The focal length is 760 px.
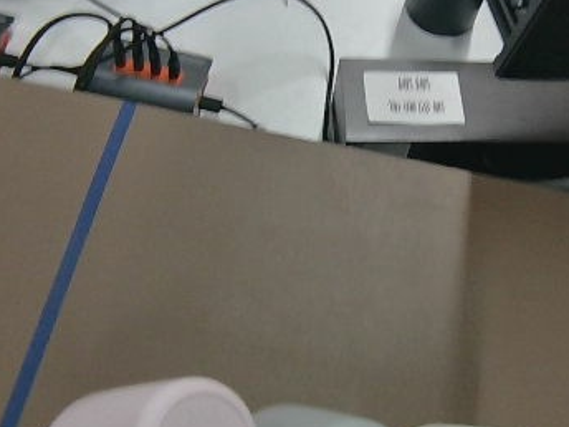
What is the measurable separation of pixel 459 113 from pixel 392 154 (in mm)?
53

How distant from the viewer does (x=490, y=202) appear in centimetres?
49.0

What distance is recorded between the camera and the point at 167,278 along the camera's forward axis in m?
0.484

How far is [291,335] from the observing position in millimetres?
468

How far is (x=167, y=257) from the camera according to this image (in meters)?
0.488

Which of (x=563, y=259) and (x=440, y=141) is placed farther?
(x=440, y=141)

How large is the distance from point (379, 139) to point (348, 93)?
0.040 meters

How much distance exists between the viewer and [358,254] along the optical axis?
0.483 metres

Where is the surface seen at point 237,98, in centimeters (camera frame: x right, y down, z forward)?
(-3.6, -9.1, 60.9)

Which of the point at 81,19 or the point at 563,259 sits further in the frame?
the point at 81,19

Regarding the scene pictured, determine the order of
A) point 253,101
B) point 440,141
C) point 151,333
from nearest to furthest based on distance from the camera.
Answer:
1. point 151,333
2. point 440,141
3. point 253,101

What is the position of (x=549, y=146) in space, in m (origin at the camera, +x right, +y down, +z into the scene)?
(0.184, -0.047, 0.516)

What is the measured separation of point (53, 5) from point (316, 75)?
0.215 metres

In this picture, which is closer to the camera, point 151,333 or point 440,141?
point 151,333

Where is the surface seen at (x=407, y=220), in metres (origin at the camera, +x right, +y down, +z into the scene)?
(0.079, 0.005, 0.489)

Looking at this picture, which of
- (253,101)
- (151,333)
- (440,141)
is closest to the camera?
(151,333)

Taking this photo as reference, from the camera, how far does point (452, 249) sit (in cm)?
48.2

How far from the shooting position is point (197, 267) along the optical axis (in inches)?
19.10

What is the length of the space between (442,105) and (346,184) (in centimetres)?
8.8

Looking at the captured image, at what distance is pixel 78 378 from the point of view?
0.470 metres

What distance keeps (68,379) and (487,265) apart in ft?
0.865

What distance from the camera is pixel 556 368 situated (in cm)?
45.6

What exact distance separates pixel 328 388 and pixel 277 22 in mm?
315
